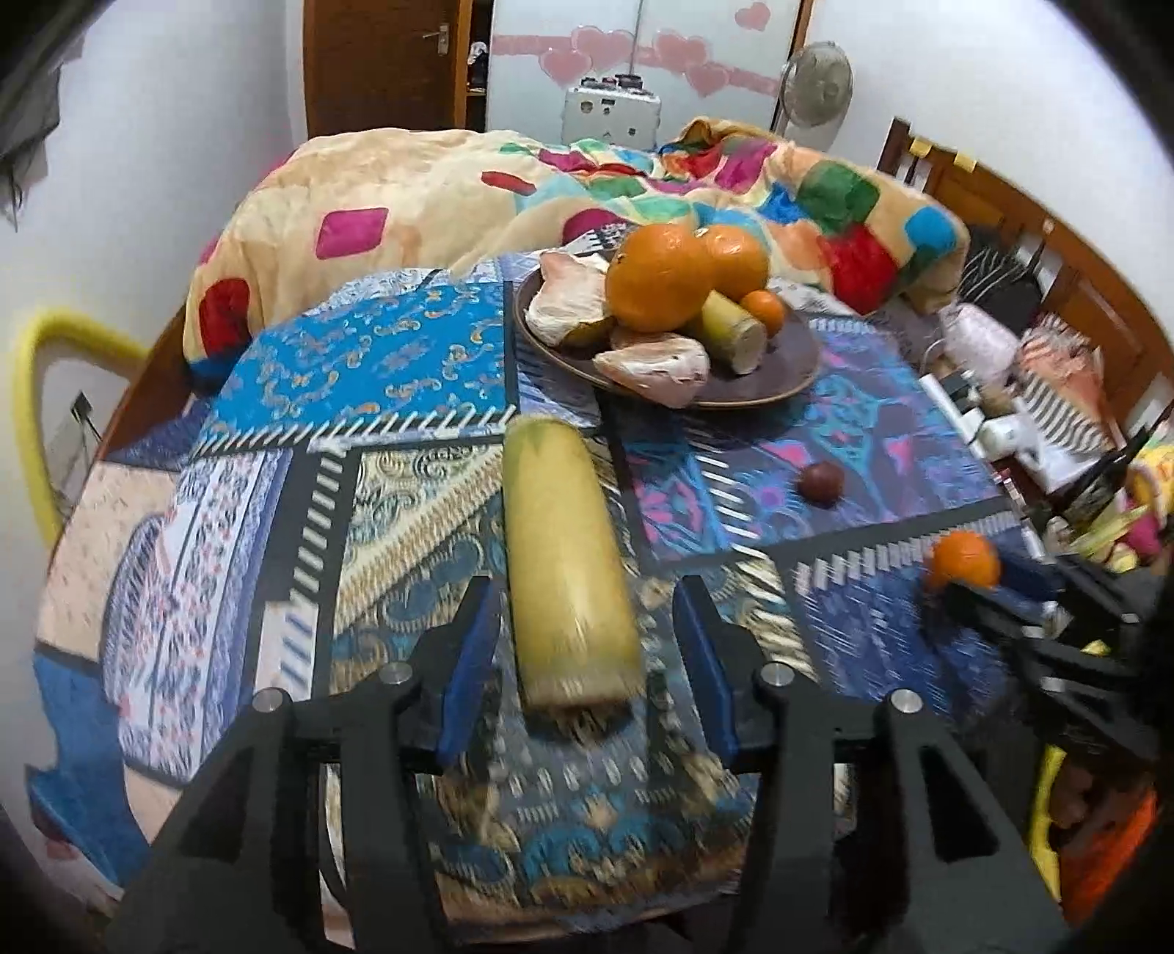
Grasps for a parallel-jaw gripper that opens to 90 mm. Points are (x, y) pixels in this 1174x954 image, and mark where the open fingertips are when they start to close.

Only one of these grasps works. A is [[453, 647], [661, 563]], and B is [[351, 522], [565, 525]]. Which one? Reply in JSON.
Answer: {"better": "A", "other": "finger_hits_object"}

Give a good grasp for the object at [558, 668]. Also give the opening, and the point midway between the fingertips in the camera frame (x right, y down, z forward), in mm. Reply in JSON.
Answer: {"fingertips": [[477, 567], [638, 553]], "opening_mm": 59, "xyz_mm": [-11, 31, 159]}

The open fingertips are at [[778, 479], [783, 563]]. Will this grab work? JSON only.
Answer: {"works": false, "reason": "misses"}

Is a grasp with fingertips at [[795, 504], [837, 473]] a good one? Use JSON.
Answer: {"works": true}

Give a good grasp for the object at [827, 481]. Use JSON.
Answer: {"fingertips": [[814, 453], [825, 531]]}

